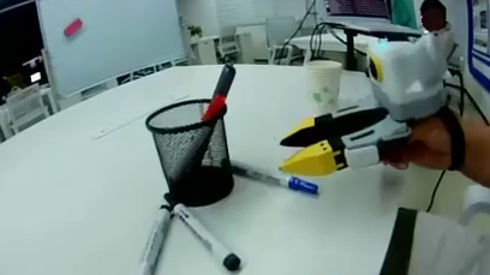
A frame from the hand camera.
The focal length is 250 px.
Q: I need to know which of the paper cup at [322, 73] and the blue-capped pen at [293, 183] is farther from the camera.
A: the paper cup
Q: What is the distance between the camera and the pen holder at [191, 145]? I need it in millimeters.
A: 242 mm
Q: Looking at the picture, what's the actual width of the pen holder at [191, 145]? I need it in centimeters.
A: 7.0 cm
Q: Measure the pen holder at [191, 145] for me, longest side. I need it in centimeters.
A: 12.7 cm
